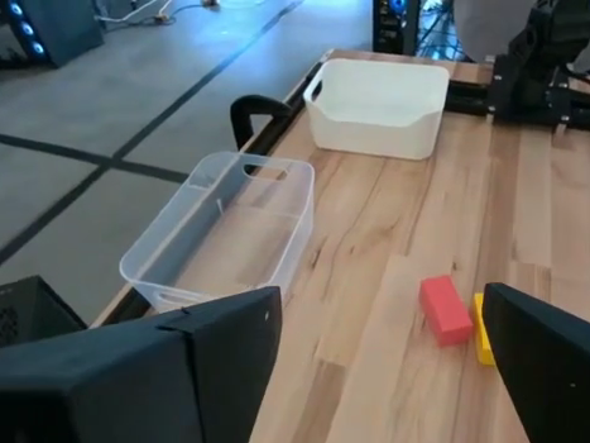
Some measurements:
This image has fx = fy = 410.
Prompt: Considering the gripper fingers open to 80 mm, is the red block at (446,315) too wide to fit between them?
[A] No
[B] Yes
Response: A

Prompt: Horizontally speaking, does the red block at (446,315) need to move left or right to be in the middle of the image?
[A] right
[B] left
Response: B

